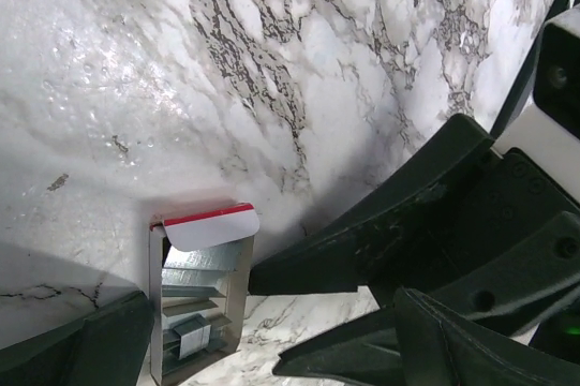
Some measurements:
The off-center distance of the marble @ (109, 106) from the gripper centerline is 4.2 cm left.
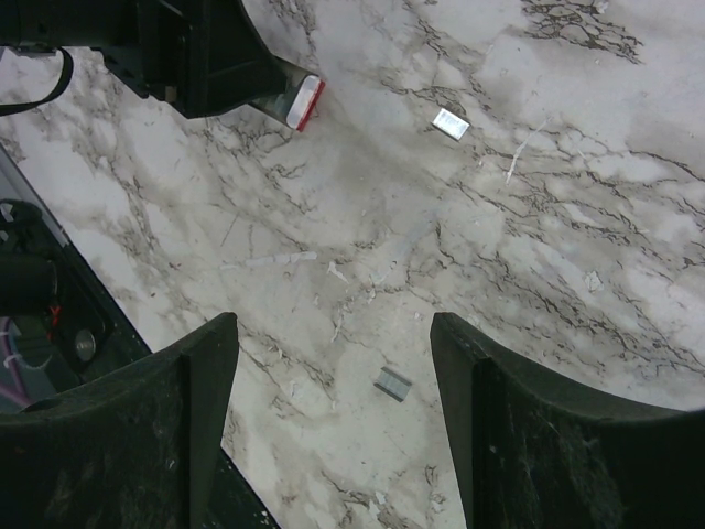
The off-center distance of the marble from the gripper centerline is 1.3 cm right.
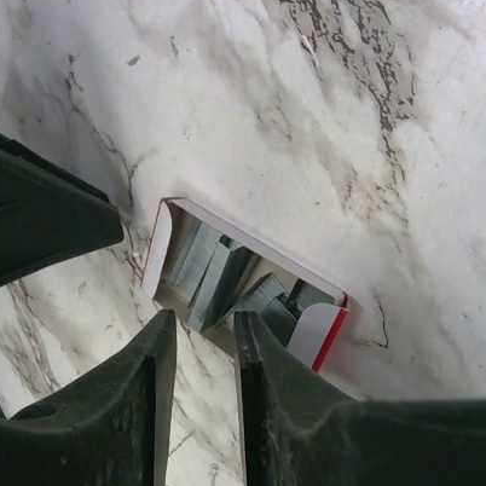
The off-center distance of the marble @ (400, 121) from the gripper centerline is 5.1 cm right.
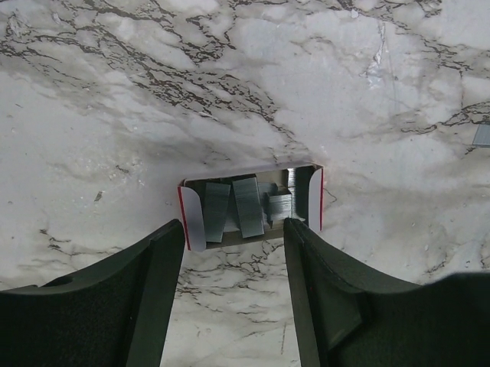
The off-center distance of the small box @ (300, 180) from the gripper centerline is 3.5 cm right.
